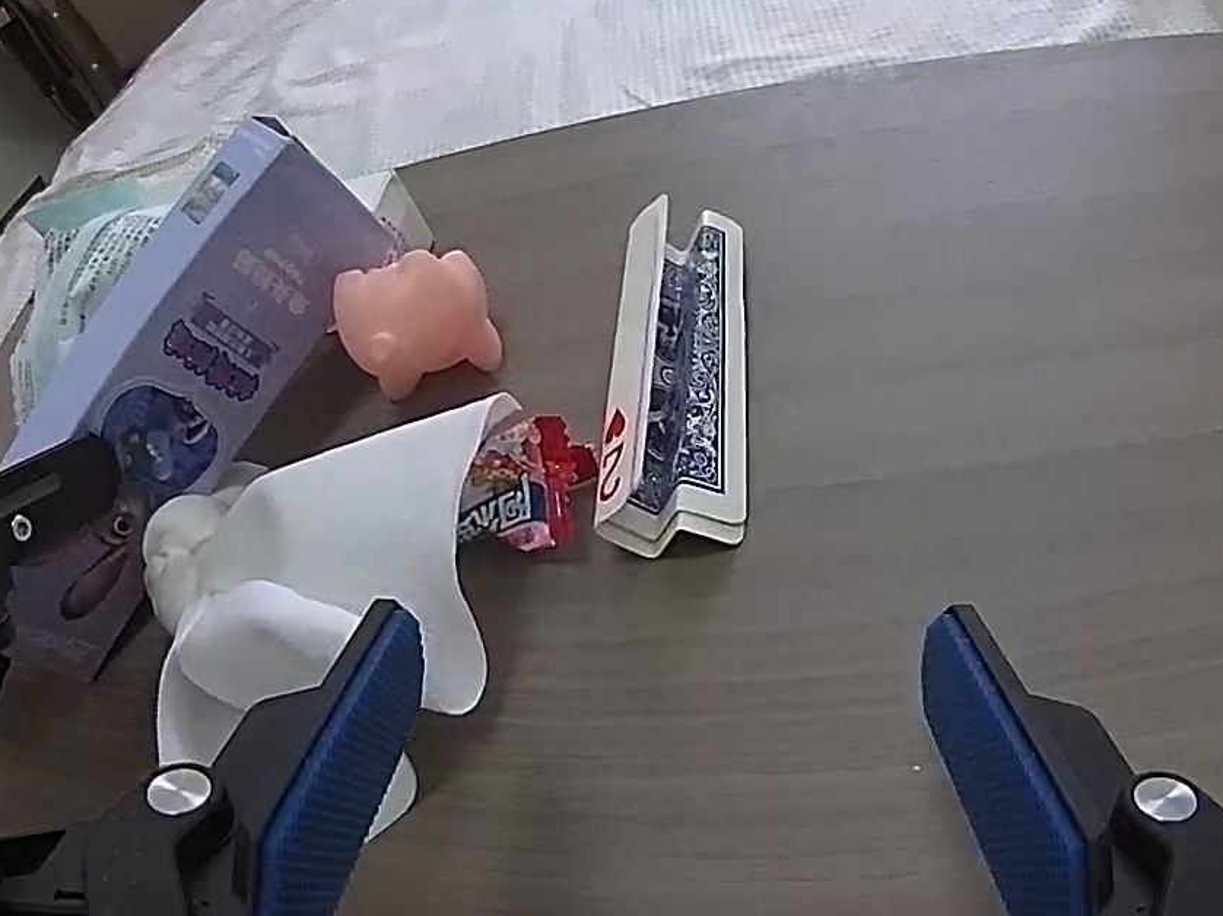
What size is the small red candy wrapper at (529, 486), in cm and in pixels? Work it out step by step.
Physical size ≈ 2.8 cm
Endpoints: (515, 549), (547, 415)
Apparent size = √((547 − 515)² + (549 − 415)²) = 138 px
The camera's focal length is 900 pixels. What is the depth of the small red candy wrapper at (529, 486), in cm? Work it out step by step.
Depth = focal length × physical size ÷ apparent size = 900 × 2.8 ÷ 138 = 18.3 cm
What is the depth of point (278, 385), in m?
0.208
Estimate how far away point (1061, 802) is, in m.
0.074
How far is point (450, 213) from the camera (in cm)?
27.7
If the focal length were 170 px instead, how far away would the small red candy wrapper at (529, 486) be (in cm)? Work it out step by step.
Depth = focal length × physical size ÷ apparent size = 170 × 2.8 ÷ 138 = 3.4 cm
